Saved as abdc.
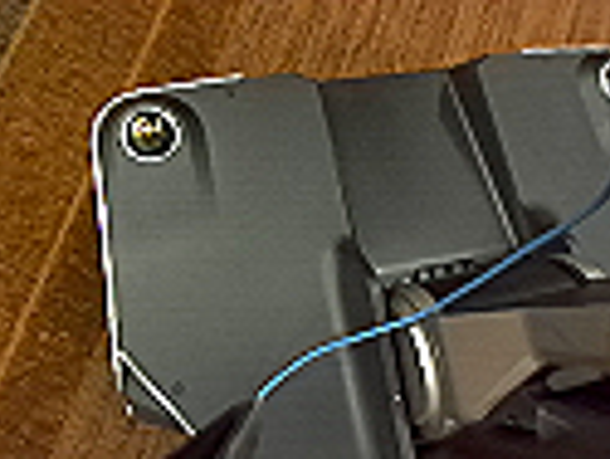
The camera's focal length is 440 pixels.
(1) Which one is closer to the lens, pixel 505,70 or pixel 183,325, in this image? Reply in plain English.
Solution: Of pixel 505,70 and pixel 183,325, nearest the camera position is pixel 183,325.
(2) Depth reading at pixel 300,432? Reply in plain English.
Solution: The camera is separated from pixel 300,432 by 37.5 cm.
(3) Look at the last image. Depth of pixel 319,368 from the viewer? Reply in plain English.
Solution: In camera coordinates, pixel 319,368 has a depth of 38.5 cm.
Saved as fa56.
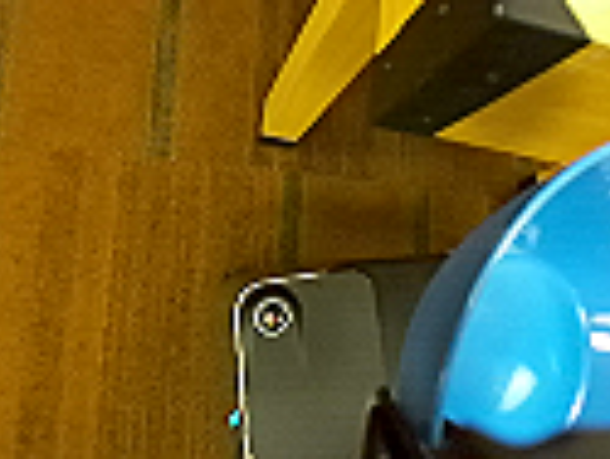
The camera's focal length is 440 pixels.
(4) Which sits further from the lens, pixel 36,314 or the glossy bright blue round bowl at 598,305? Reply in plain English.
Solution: Checking the glossy bright blue round bowl at 598,305 against pixel 36,314, the farther from the camera turns out to be pixel 36,314.
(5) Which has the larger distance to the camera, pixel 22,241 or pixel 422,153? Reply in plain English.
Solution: Between pixel 22,241 and pixel 422,153, the greater distance from the camera belongs to pixel 422,153.
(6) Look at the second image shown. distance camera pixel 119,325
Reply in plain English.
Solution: The depth of pixel 119,325 is 89.3 cm.
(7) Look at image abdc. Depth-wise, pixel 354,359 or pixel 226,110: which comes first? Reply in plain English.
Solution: Between pixel 354,359 and pixel 226,110, the one more in the foreground is pixel 354,359.
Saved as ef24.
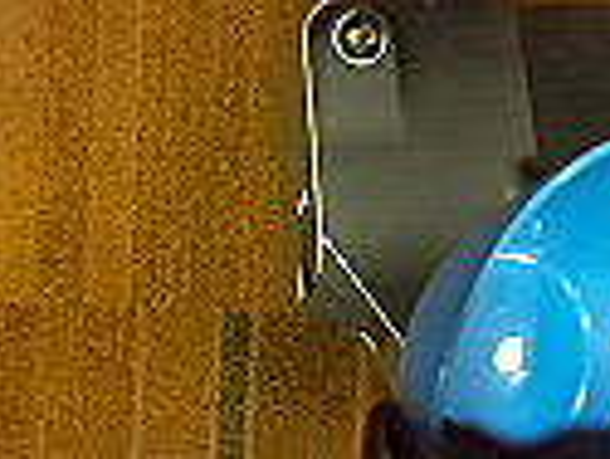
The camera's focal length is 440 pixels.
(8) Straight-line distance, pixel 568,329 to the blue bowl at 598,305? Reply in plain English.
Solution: distance from pixel 568,329 to the blue bowl at 598,305 is roughly 1.5 cm
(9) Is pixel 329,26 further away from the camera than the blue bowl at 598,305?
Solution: Yes
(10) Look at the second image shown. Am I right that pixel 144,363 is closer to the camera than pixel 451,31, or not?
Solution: No
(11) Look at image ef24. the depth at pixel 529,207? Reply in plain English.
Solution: From where the picture was taken, pixel 529,207 is about 12.2 cm away.
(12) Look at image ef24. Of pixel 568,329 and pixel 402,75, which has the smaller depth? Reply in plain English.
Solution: Of pixel 568,329 and pixel 402,75, the shallower in depth is pixel 568,329.
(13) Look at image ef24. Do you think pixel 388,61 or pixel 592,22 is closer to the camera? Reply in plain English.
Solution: Of pixel 388,61 and pixel 592,22, nearest the camera position is pixel 388,61.
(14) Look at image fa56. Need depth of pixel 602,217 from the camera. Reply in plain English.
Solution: The image puts pixel 602,217 at a depth of 15.2 cm.
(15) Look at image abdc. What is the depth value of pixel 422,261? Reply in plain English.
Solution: The estimated depth of pixel 422,261 from the camera is 46.3 cm.
